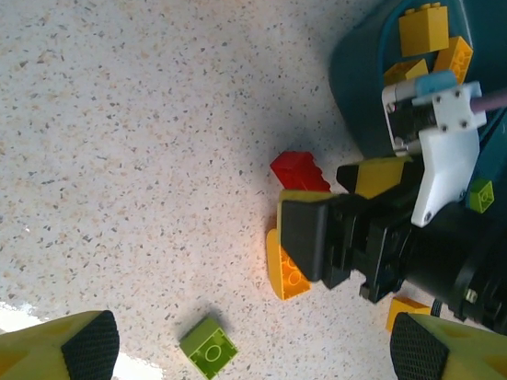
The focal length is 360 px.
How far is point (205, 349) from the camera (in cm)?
26.9
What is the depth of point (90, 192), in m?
0.23
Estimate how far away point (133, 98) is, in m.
0.23
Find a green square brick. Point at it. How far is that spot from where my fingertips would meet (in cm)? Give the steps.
Where the fingertips would meet: at (254, 330), depth ≈ 9.3 cm
Green square brick: at (207, 346), depth ≈ 26.9 cm
Ahead = object depth − fingertip depth = 26.9 − 9.3 = 17.6 cm
Right of the fingertips ≈ -3.3 cm
Down from the fingertips ≈ 7.7 cm
Total distance = √(ahead² + right² + down²) = √(17.6² + (-3.3)² + 7.7²) = 19.5 cm
